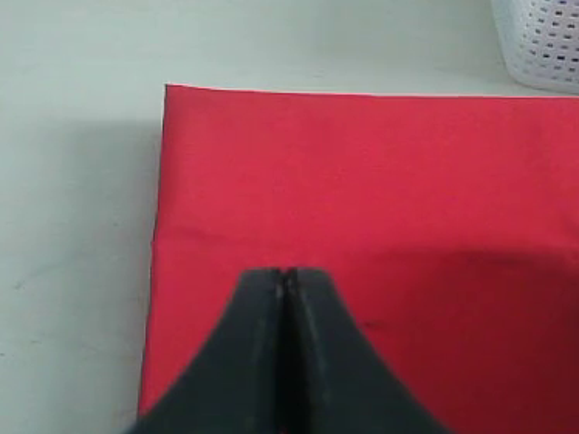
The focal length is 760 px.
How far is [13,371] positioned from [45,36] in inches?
10.07

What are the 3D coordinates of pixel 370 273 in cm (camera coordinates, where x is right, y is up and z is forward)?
(3.6, -2.5, 34.5)

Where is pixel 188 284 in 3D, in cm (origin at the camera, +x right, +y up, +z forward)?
(-4.3, -2.8, 32.5)

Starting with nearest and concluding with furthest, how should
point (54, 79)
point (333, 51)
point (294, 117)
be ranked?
point (294, 117) → point (54, 79) → point (333, 51)

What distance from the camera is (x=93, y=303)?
334 millimetres

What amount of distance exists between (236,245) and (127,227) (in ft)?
0.194

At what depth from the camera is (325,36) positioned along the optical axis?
514 millimetres

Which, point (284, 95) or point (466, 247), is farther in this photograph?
point (284, 95)

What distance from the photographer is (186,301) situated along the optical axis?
0.319 metres

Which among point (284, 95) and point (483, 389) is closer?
point (483, 389)

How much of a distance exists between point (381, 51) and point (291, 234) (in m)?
0.203

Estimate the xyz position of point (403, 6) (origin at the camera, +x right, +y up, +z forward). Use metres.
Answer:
(0.085, 0.156, 0.556)

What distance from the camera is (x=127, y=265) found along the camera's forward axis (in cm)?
35.0

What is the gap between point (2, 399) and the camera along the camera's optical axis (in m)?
0.299

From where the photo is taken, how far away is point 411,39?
1.712 feet

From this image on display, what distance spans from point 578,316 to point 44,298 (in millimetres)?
229

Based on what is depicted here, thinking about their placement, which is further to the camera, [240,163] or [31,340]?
[240,163]

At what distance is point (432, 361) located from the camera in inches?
12.40

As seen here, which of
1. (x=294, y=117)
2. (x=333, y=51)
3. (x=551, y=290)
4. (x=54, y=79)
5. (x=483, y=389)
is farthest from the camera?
(x=333, y=51)

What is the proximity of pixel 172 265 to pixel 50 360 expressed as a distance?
0.197 feet

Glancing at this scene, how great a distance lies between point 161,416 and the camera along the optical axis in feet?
0.258

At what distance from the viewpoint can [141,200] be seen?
382mm

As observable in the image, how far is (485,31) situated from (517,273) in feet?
0.804
